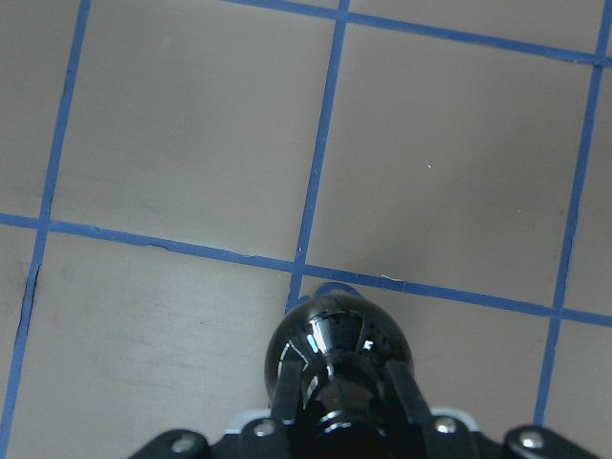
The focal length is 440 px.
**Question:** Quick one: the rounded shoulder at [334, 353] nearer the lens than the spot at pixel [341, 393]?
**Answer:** no

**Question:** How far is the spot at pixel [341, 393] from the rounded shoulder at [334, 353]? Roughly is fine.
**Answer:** 4 cm

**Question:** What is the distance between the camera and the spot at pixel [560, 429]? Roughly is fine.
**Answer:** 40 cm

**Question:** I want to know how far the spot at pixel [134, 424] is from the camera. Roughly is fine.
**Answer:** 41 cm

